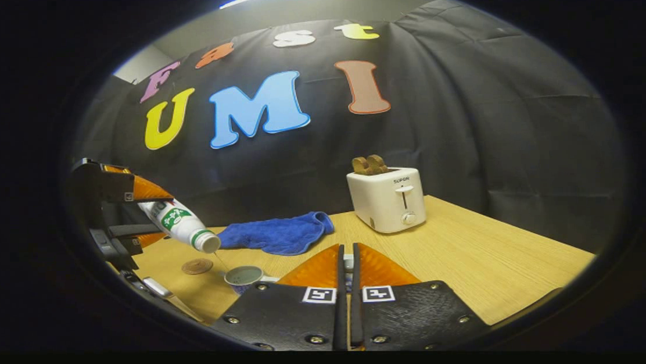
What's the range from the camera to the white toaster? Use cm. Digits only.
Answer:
32.0
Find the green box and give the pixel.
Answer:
not in frame
